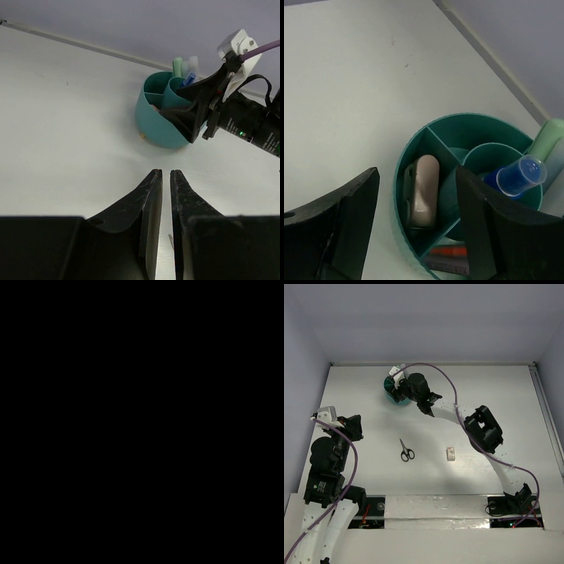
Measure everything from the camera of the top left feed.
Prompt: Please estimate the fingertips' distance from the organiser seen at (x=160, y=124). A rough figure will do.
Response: Approx. 32 cm

